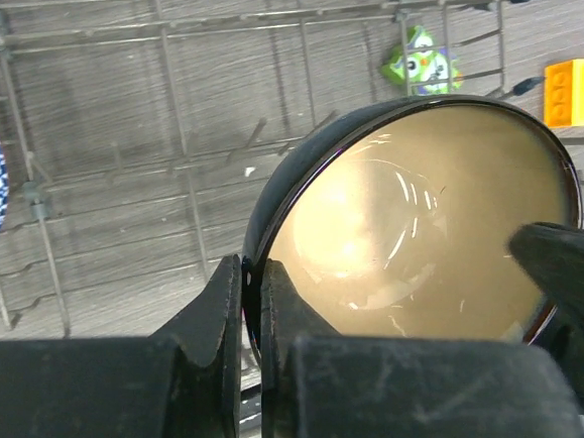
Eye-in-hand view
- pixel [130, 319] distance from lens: 35 cm
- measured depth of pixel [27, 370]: 3 cm
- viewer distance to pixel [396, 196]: 19 cm
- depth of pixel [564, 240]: 12 cm
